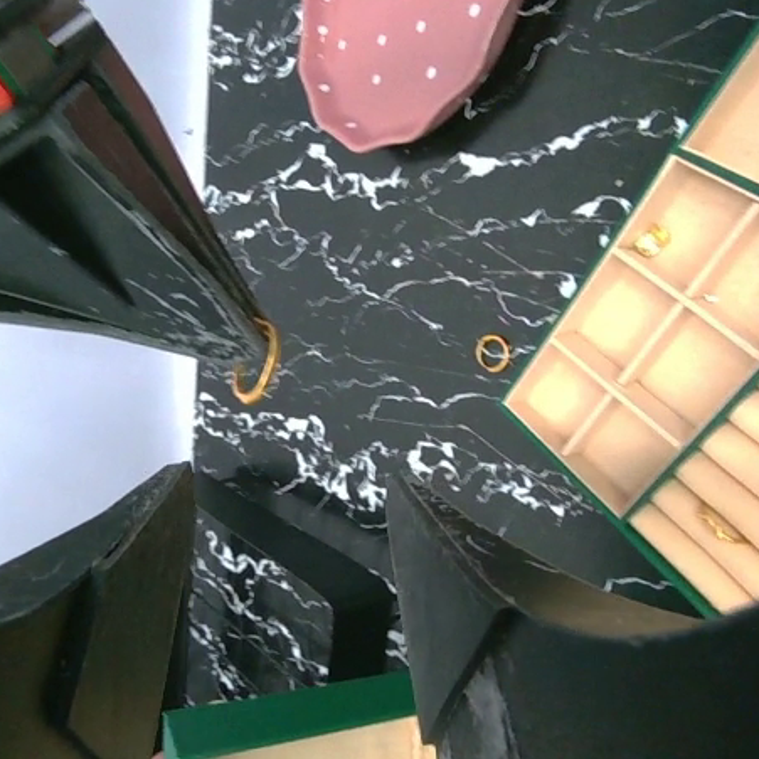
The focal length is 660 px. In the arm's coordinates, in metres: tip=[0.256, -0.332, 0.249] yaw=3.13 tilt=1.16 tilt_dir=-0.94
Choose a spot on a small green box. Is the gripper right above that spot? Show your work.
Small green box: pixel (677, 389)
Where the gripper would land: (702, 432)
Error right in the image ≈ -0.015 m
Error up in the image ≈ 0.018 m
Image right, in the arm's axes = (cos(yaw), sin(yaw)) = (cos(3.13), sin(3.13)) = (-1.000, 0.012)
Image up, in the arm's axes = (-sin(yaw), cos(yaw)) = (-0.012, -1.000)
Move = error right * image right + error up * image up = -0.015 * (-1.000, 0.012) + 0.018 * (-0.012, -1.000) = (0.015, -0.018) m
Target = tip + move = (0.256, -0.332) + (0.015, -0.018) = (0.271, -0.350) m
Distance to move = sqrt(0.015^2 + (-0.018)^2) = 0.023 m
Lined up (within 0.02 m)? 0.023 >= 0.02, so no
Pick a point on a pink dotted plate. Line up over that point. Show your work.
Pink dotted plate: pixel (392, 53)
Where the gripper would land: (702, 432)
Error right in the image ≈ -0.197 m
Error up in the image ≈ 0.233 m
Image right, in the arm's axes = (cos(yaw), sin(yaw)) = (cos(3.13), sin(3.13)) = (-1.000, 0.012)
Image up, in the arm's axes = (-sin(yaw), cos(yaw)) = (-0.012, -1.000)
Move = error right * image right + error up * image up = -0.197 * (-1.000, 0.012) + 0.233 * (-0.012, -1.000) = (0.194, -0.235) m
Target = tip + move = (0.256, -0.332) + (0.194, -0.235) = (0.450, -0.567) m
Distance to move = sqrt(0.194^2 + (-0.235)^2) = 0.305 m
Lined up already (within 0.02 m)? 0.305 >= 0.02, so no
